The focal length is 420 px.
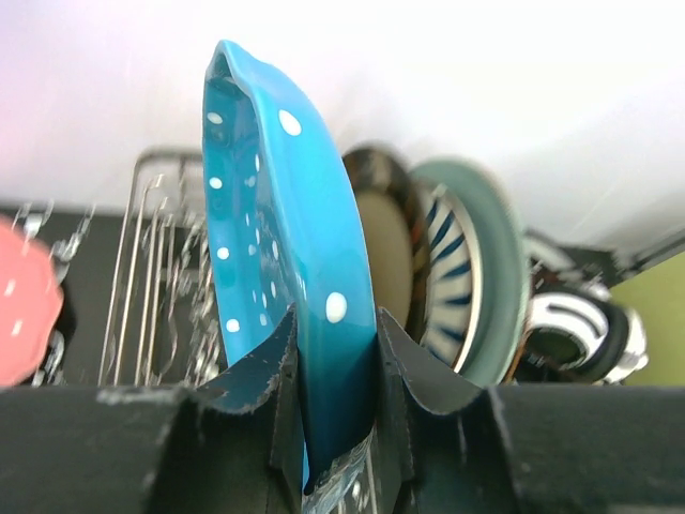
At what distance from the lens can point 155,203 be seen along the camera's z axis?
16.51 inches

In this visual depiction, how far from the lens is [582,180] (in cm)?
46.7

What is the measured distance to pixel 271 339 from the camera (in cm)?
11.1

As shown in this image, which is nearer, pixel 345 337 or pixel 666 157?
pixel 345 337

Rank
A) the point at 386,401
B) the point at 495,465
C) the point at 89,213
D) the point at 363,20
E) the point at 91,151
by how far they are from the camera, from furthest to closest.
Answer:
the point at 89,213 → the point at 91,151 → the point at 363,20 → the point at 386,401 → the point at 495,465

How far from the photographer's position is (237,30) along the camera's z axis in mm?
275

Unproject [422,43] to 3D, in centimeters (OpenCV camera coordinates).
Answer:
(5.4, -15.6, 29.7)

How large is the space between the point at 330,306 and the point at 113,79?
0.294 meters

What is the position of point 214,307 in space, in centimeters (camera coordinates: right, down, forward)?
(-13.4, 4.7, 42.4)

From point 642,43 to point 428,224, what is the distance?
0.237 metres

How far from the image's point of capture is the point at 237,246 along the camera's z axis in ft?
0.793

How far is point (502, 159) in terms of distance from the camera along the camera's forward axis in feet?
1.380

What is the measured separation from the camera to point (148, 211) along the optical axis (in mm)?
429

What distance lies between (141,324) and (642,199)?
1.937 ft

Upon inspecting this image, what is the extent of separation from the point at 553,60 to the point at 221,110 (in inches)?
10.39

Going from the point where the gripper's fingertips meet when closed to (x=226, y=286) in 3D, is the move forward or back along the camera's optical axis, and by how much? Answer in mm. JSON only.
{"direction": "forward", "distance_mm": 94}

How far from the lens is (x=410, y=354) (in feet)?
0.322

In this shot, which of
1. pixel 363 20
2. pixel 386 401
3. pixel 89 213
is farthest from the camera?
pixel 89 213

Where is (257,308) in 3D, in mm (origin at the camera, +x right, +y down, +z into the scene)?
(-51, 27, 241)

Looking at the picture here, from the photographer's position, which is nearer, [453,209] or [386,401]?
[386,401]

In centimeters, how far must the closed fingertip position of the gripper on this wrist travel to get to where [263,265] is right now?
9.1

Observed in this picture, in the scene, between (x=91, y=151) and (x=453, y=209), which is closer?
(x=453, y=209)

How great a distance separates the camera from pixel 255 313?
0.243 metres

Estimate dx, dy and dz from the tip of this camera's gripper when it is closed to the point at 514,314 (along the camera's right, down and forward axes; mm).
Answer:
(107, 14, 115)

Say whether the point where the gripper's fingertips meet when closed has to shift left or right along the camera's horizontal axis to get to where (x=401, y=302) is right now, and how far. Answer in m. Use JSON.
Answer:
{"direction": "right", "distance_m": 0.037}

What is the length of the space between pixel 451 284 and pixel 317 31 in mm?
195
